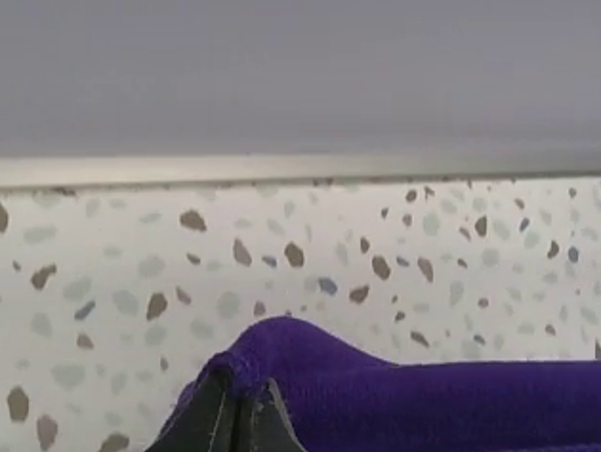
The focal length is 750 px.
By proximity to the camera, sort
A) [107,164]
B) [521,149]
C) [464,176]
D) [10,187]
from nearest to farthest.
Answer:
[10,187] → [107,164] → [464,176] → [521,149]

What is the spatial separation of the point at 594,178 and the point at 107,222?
18.03 inches

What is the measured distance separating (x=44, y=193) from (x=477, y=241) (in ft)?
1.122

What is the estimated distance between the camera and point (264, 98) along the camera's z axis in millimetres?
509

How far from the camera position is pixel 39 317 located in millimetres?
450

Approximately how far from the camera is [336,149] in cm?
59.6

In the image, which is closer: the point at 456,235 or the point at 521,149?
the point at 456,235

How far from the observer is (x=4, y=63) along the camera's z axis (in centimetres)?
40.8

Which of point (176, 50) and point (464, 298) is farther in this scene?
point (464, 298)

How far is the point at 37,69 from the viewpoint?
1.380 ft

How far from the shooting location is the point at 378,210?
589 millimetres

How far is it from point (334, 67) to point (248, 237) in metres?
0.132

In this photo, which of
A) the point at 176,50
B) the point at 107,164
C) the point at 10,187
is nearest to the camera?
the point at 176,50

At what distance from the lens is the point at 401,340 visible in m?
0.548

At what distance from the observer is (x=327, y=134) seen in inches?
22.79

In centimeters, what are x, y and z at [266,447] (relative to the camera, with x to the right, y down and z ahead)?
(-0.5, 3.0, 10.1)

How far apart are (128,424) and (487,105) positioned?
36.6cm

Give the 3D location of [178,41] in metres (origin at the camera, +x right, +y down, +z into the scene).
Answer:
(-0.070, -0.105, 0.428)

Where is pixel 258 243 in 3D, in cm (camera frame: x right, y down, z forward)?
(-3.0, 1.3, 53.3)

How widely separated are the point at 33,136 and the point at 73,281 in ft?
0.324

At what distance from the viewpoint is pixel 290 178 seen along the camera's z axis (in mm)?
569

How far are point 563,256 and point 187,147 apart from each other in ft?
1.113

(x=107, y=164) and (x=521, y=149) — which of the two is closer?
(x=107, y=164)
